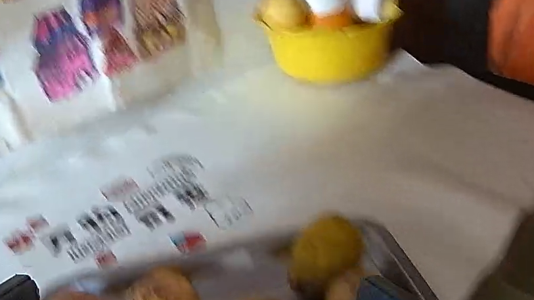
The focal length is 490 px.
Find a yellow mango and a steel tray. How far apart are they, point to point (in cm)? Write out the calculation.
Yellow mango: pixel (327, 251), depth ≈ 34.4 cm
Steel tray: pixel (409, 268), depth ≈ 34.8 cm
Gap in the image plane ≈ 7.1 cm
Depth gap = 34.8 − 34.4 = 0.4 cm
Straight-line distance = √(gap in the image plane² + depth gap²) = √(7.1² + 0.4²) = 7.1 cm
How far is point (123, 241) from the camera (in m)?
0.469
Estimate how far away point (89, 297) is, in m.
0.352
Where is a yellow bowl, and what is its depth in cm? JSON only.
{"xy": [330, 44], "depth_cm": 61.3}
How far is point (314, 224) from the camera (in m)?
0.366
